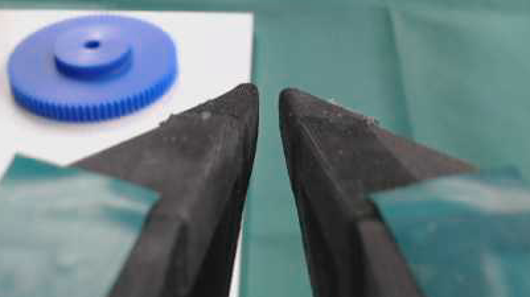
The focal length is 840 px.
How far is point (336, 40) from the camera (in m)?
0.678
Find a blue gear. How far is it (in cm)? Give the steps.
Position in the image: (93, 67)
Opposite edges: (8, 68), (176, 68)
Size in the image = 176 - 8 = 168 px
Real size: about 12.2 cm
Distance from the camera = focal length * real size / size in the image = 840 * 12.2 / 168 = 61.0 cm
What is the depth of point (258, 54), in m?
0.656
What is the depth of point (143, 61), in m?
0.618
